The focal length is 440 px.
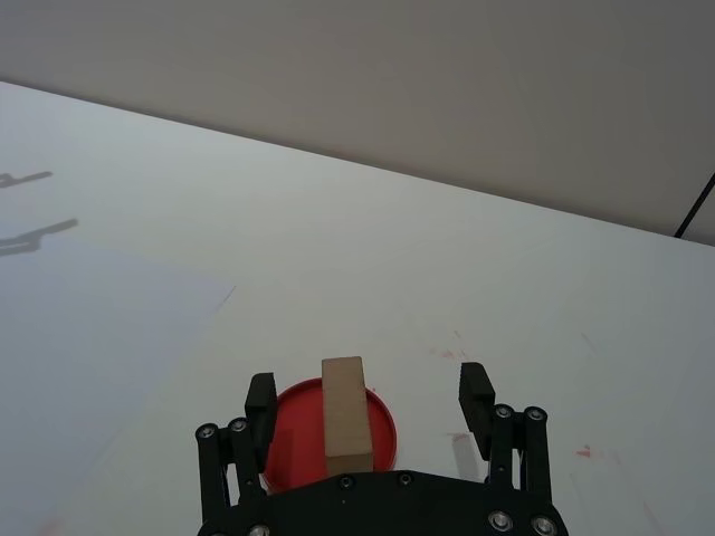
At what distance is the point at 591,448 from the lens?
21.4 centimetres

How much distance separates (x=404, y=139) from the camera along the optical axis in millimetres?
382

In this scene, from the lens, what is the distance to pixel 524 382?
9.49 inches

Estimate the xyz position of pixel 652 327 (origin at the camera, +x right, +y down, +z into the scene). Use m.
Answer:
(0.184, 0.037, 0.273)

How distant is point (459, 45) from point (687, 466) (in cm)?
29.5

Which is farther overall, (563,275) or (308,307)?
(563,275)

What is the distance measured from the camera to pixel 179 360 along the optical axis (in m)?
0.24

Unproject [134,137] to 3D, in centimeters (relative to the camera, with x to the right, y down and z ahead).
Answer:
(-21.9, -12.7, 42.3)

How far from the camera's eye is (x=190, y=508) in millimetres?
188

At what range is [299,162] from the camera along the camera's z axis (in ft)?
1.31

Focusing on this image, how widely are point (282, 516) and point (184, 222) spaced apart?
0.27 m

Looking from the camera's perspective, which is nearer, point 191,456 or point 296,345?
point 191,456

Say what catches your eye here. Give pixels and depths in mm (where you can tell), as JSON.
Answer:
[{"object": "pale sheet", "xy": [91, 346], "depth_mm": 245}, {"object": "stamp", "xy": [344, 404]}]

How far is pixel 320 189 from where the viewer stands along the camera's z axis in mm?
367

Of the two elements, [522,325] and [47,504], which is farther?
[522,325]

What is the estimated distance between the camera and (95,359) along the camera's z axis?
24.0cm

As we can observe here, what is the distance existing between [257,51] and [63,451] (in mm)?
331

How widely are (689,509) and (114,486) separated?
257 mm
